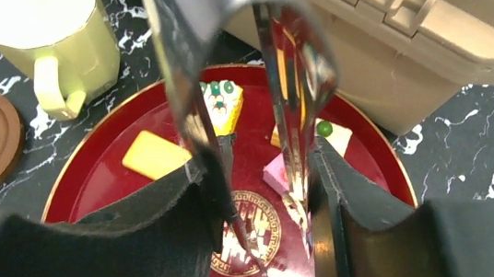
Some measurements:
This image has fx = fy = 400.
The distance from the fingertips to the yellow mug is 23.5 centimetres.
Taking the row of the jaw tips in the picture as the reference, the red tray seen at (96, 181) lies below it.
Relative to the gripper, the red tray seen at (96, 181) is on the left.
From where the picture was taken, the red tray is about 34.2 centimetres away.
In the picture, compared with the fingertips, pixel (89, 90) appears higher.
